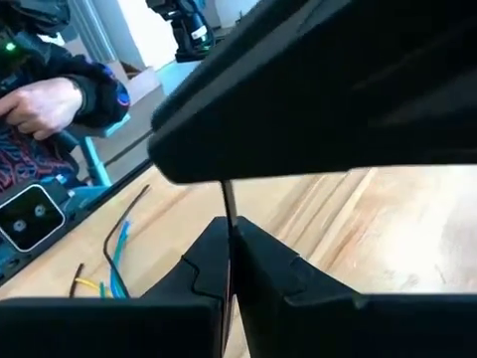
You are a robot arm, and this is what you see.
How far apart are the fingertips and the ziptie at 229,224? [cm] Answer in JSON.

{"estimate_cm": 1.4}

